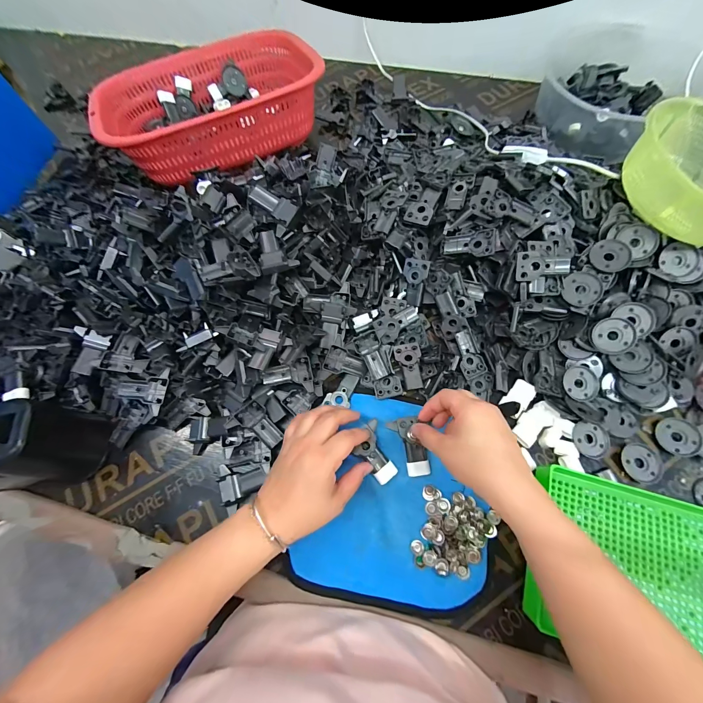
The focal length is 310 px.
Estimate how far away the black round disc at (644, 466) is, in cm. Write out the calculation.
Endpoints: (621, 463), (663, 464)
Actual span ≈ 4.8 cm
Apparent span = √((663 - 621)² + (464 - 463)²) = 42 px
Depth = focal length · actual span / apparent span = 310 · 4.8 / 42 = 35.4 cm
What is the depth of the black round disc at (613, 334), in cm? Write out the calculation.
Endpoints: (590, 336), (637, 336)
Actual span ≈ 5.6 cm
Apparent span = 637 - 590 = 47 px
Depth = focal length · actual span / apparent span = 310 · 5.6 / 47 = 36.9 cm
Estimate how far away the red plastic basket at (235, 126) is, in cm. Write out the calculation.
Endpoints: (93, 138), (325, 65)
Actual span ≈ 39.7 cm
Apparent span = √((325 - 93)² + (138 - 65)²) = 243 px
Depth = focal length · actual span / apparent span = 310 · 39.7 / 243 = 50.6 cm
